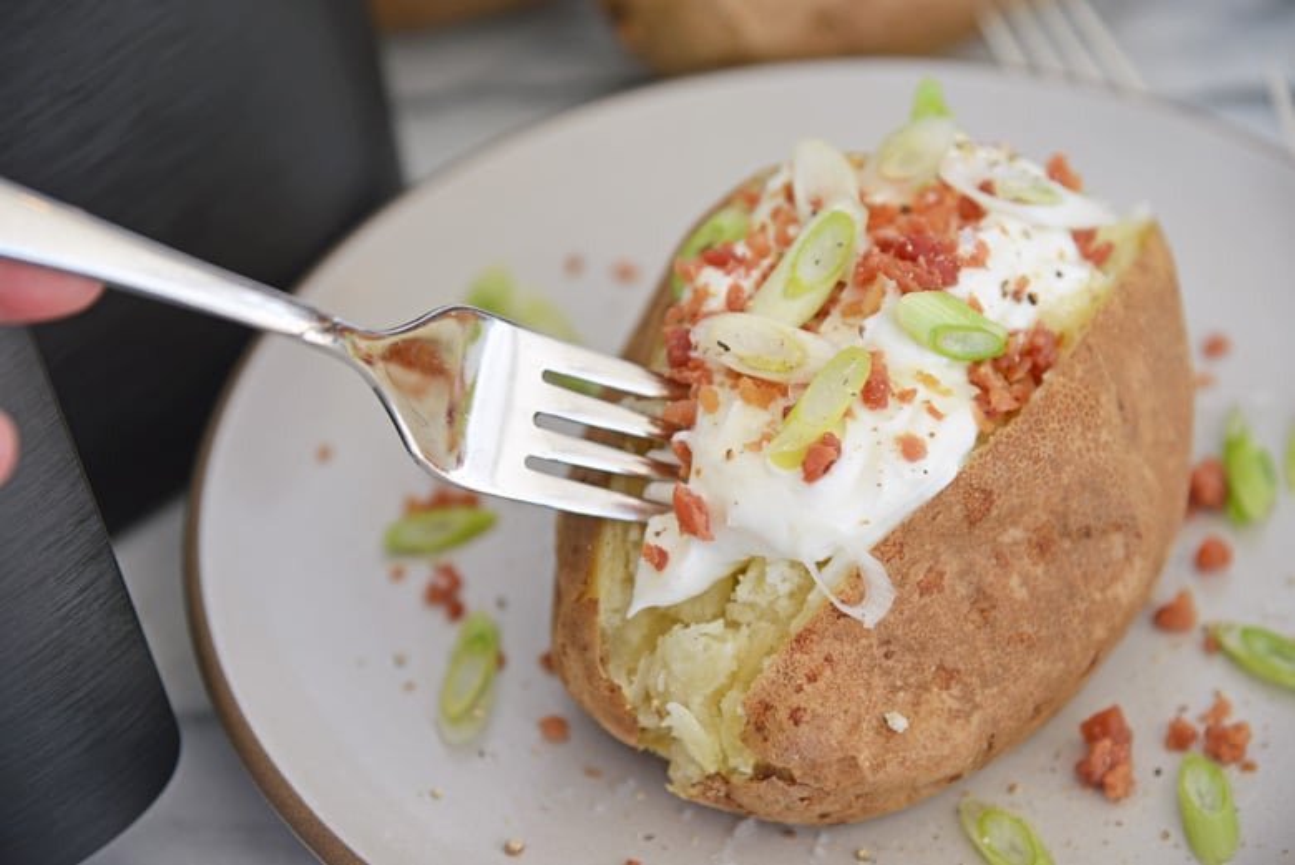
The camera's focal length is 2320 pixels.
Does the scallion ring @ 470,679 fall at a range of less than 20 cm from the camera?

No.

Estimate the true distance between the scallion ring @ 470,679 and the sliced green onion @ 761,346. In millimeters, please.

A string stretched from the scallion ring @ 470,679 to the sliced green onion @ 761,346 would measure 77 mm.

